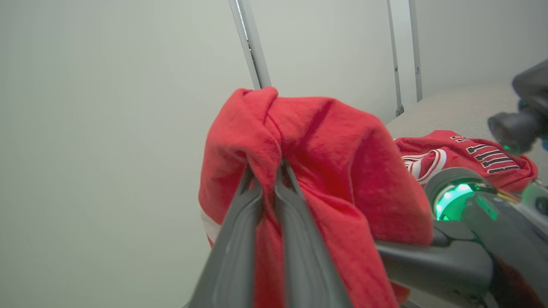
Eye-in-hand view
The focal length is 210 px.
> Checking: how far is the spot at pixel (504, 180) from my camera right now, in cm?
About 32.6 cm from the camera.
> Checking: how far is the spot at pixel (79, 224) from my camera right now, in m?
I'd say 0.471 m.
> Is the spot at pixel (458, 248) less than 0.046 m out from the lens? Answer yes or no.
No
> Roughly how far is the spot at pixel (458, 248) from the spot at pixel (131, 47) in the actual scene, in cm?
The distance is about 66.8 cm.
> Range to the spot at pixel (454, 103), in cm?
About 79.3 cm.
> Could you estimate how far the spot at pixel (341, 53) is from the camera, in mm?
It's about 1020 mm away.
